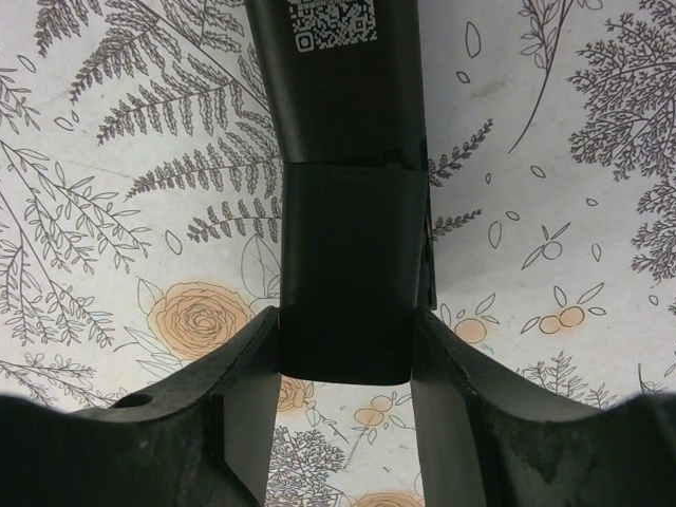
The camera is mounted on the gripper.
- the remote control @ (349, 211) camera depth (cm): 12.1
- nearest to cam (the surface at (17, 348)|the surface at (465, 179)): surface at (465, 179)
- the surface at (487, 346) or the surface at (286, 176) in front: surface at (286, 176)
